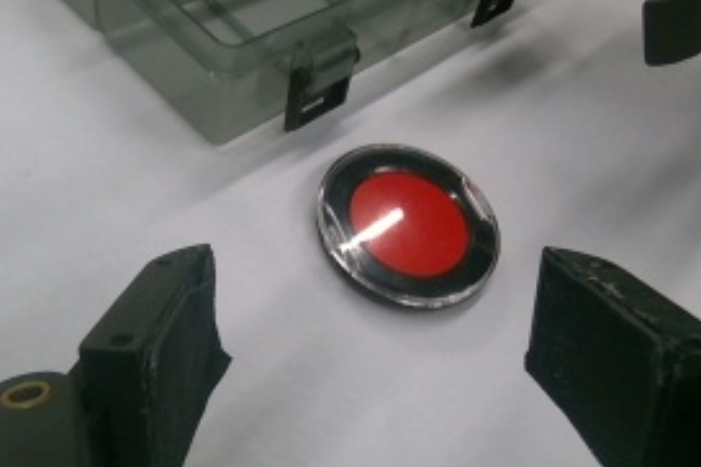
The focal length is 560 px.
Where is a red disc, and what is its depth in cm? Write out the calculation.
Pixel: (406, 219)
Opposite edges: (360, 187), (459, 261)
Size in pixels = √((459 − 360)² + (261 − 187)²) = 124 px
Real size ≈ 3.9 cm
Depth = focal length × real size / size in pixels = 560 × 3.9 / 124 = 17.6 cm
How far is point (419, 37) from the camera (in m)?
0.231
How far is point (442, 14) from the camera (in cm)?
23.0
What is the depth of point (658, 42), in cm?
15.1
